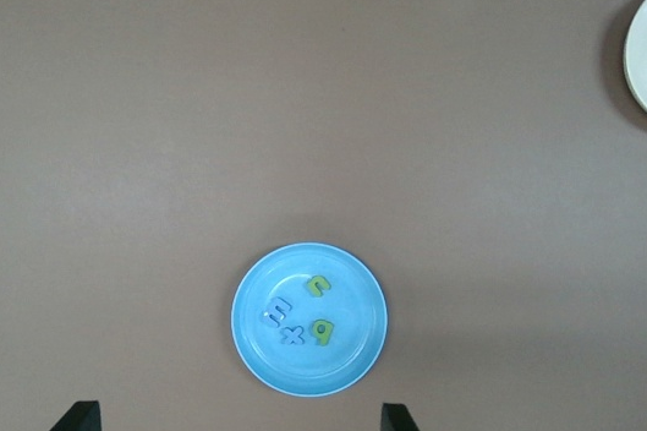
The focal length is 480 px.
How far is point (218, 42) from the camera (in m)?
0.62
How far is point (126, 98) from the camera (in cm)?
63.0
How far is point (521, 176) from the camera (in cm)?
62.0
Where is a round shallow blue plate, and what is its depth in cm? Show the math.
Location: (308, 312)
Endpoints: (231, 319), (387, 319)
Apparent span = 387 − 231 = 156 px
Actual span ≈ 20.0 cm
Distance = focal length × actual span / apparent span = 480 × 20.0 / 156 = 61.5 cm
